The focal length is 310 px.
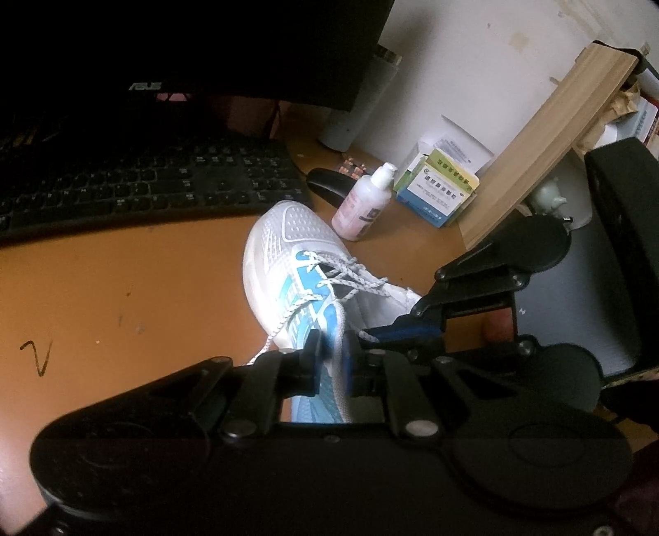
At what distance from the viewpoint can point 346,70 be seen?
326 mm

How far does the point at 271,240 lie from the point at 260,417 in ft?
0.662

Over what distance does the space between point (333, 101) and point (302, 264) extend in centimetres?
25.0

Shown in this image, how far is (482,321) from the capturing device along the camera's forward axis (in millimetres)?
418

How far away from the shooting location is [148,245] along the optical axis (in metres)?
0.247

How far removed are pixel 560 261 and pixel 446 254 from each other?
0.376 meters

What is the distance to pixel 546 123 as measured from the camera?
0.419 metres

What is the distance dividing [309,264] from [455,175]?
0.359 meters

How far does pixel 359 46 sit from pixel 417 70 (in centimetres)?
23.7

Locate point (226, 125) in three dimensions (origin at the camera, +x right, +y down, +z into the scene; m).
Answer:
(-0.160, -0.219, 0.415)

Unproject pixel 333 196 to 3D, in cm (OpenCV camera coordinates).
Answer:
(0.3, -9.6, 40.8)

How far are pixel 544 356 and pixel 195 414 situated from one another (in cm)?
13.6

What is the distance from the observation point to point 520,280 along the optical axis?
0.458ft

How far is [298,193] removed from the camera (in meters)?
0.369

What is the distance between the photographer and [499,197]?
50.1 centimetres

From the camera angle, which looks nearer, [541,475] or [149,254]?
[541,475]

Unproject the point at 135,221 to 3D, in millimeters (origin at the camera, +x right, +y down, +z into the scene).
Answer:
(-188, -45, 251)

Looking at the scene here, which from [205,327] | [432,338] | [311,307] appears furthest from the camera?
[205,327]

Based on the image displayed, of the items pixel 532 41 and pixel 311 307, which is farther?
pixel 532 41

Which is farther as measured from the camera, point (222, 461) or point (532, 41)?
point (532, 41)

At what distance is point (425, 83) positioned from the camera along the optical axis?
0.494 metres

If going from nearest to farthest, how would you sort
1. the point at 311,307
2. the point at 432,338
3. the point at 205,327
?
the point at 432,338 < the point at 311,307 < the point at 205,327

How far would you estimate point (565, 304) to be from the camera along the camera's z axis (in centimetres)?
11.4
